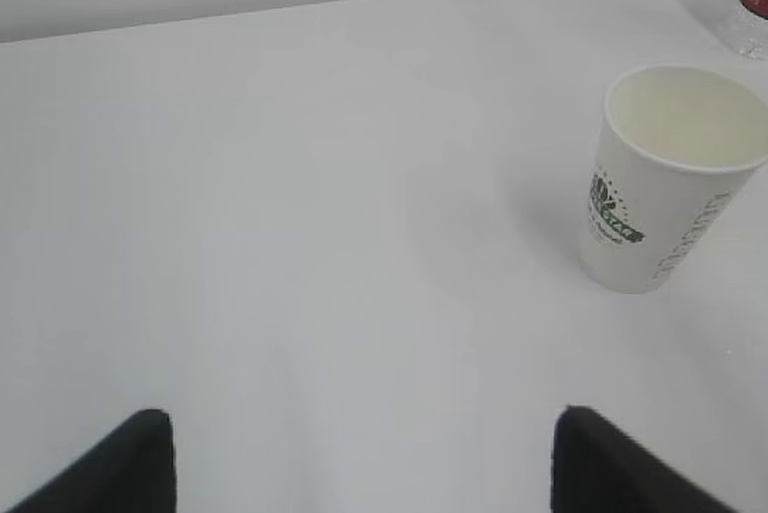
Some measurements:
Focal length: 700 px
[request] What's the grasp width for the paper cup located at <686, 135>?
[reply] ~8 cm
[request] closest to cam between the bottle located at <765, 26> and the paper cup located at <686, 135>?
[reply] the paper cup
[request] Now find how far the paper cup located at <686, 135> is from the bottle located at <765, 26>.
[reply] ~23 cm
